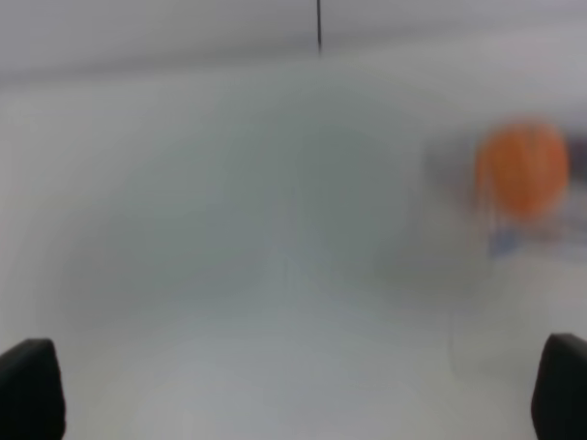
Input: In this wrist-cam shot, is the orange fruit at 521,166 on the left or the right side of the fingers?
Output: To bring the tool in line with the orange fruit at 521,166, nudge it right.
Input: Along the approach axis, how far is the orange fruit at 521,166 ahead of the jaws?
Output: The forward distance from the fingertips along the tool axis to the orange fruit at 521,166 is 0.336 meters.
